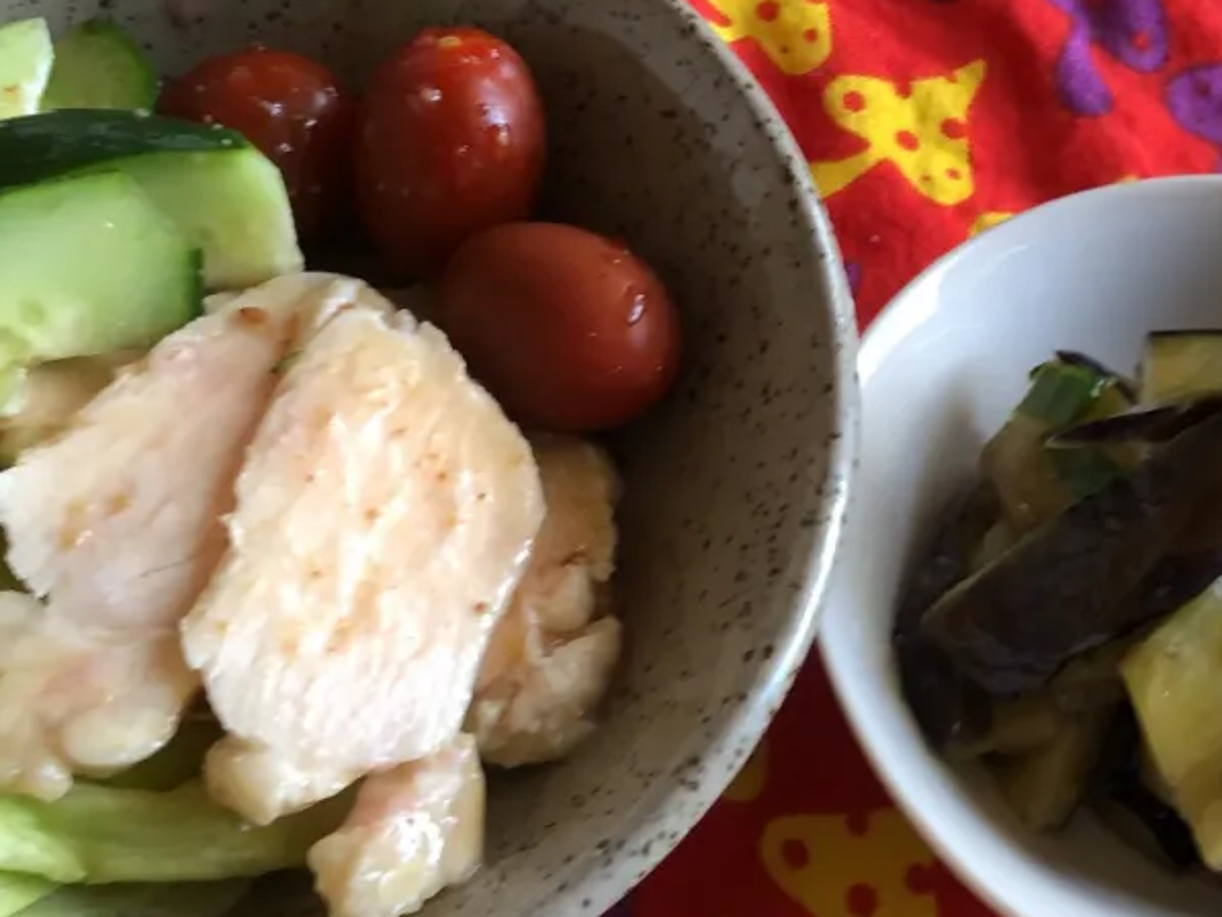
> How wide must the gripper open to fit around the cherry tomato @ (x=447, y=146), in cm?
2.5 cm.
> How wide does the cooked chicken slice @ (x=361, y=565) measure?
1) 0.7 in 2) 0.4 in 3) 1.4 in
3) 1.4 in
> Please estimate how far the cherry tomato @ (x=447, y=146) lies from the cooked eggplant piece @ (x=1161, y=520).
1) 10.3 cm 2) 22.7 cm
1) 10.3 cm
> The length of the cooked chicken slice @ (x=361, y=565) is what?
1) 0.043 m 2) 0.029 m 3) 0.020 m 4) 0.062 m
4) 0.062 m
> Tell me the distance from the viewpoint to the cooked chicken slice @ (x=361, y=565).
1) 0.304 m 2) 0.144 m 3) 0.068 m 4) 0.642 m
1) 0.304 m
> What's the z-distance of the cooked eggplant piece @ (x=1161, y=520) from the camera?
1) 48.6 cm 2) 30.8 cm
2) 30.8 cm
